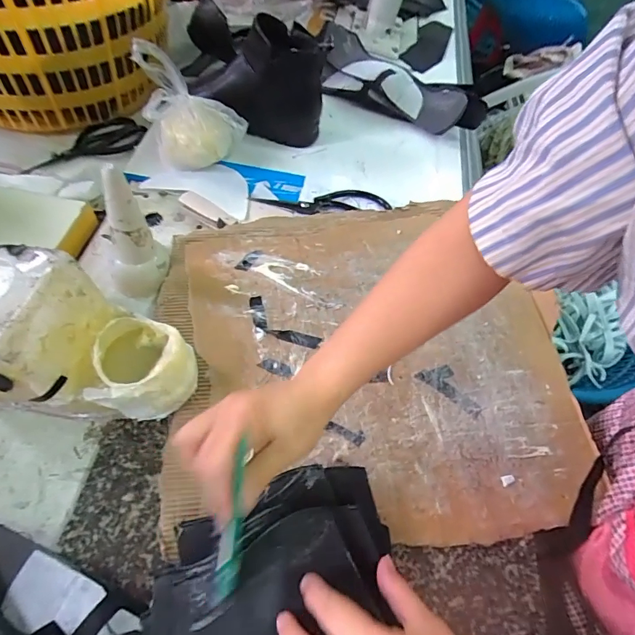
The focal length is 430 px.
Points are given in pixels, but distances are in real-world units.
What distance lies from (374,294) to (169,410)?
0.213 metres

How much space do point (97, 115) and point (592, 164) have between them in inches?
27.88

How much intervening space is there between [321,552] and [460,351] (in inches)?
9.89

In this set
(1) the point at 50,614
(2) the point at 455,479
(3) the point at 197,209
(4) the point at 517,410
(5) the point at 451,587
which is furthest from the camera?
(3) the point at 197,209

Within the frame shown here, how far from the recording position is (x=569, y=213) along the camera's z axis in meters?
0.245

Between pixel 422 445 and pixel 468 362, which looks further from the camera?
pixel 468 362

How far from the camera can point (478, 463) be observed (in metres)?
0.399

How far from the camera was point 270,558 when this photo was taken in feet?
0.999

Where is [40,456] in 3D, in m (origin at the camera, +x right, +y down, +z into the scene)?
(-0.250, 0.126, 0.390)

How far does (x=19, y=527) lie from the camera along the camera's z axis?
0.357m

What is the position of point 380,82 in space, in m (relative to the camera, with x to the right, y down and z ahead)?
(0.101, -0.377, 0.694)

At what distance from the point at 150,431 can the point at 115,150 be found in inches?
18.35

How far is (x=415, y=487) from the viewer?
382 mm

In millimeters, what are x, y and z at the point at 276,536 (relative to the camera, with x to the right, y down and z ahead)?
(-30, 159, 313)

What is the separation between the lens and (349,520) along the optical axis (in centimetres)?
32.9

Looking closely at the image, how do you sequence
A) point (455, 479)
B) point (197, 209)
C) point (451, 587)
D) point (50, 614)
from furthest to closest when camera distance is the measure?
point (197, 209) → point (455, 479) → point (451, 587) → point (50, 614)

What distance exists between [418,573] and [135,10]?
2.537 feet

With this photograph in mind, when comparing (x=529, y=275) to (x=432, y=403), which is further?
(x=432, y=403)

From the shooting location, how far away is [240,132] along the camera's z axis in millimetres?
609

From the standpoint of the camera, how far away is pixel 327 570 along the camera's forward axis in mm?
303

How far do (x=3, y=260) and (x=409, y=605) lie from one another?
396mm

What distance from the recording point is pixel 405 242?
540mm

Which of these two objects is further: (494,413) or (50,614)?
(494,413)
